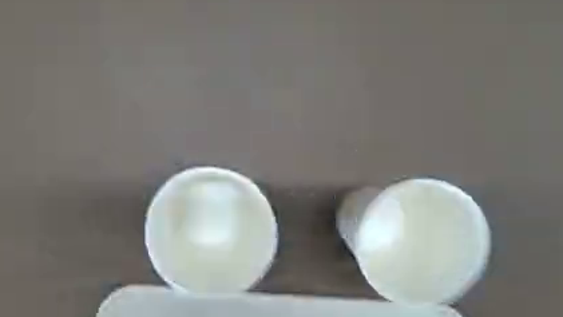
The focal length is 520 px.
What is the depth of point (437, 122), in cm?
40.5
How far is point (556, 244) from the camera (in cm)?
41.8
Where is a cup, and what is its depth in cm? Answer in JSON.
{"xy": [416, 233], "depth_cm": 38.6}
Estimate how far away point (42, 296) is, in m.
0.422
